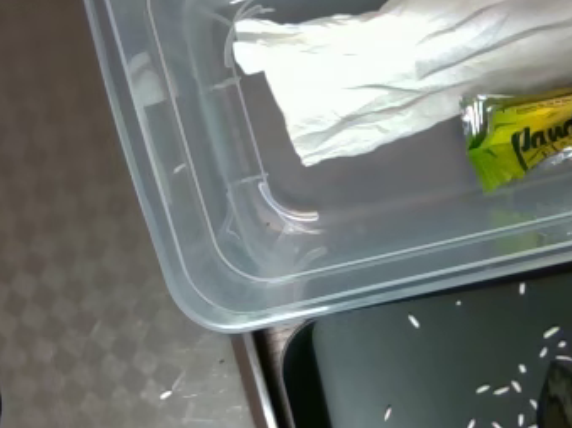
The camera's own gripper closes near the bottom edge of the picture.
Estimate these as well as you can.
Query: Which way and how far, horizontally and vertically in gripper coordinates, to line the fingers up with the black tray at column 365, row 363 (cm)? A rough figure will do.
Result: right 5 and down 11
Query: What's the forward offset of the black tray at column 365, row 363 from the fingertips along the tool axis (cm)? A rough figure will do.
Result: 14
